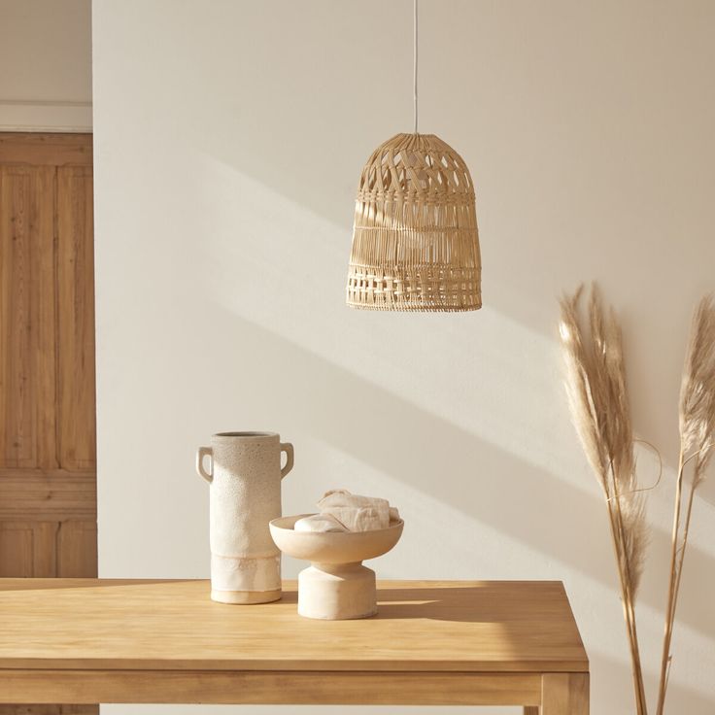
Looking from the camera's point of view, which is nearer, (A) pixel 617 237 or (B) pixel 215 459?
(B) pixel 215 459

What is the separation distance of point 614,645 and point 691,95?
6.53 feet

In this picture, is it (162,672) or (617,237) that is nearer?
(162,672)

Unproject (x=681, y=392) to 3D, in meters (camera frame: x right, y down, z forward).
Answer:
(1.12, 0.12, 3.68)

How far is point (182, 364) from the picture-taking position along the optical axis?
3.87 meters

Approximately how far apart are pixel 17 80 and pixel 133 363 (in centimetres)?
146

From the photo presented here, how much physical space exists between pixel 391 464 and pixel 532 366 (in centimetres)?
63

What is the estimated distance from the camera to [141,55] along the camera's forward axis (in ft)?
12.5

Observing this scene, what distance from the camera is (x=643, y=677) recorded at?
3850 mm

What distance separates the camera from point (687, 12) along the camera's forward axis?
3748mm

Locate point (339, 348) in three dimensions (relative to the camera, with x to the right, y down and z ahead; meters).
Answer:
(-0.07, -0.03, 3.86)

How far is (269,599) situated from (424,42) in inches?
85.6

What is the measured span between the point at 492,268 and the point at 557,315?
29 centimetres

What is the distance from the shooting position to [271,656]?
84.4 inches

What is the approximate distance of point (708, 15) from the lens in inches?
148

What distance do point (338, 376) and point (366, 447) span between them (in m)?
0.28

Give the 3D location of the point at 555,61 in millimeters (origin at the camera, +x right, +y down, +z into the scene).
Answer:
(704, -1054, 3771)

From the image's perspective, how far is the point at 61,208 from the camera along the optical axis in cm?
451

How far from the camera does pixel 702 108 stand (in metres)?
3.76

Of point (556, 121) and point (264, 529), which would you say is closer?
point (264, 529)

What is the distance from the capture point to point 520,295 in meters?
3.82
